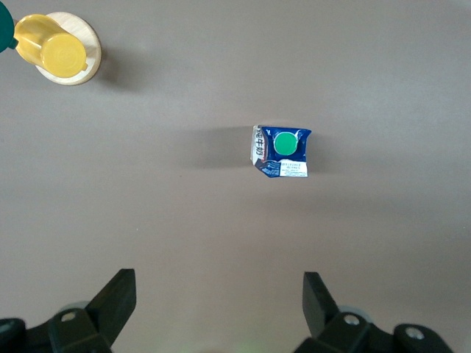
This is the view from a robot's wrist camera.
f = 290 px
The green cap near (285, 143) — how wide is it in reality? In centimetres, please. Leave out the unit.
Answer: 3.2
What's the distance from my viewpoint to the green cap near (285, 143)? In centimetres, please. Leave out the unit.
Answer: 39.1
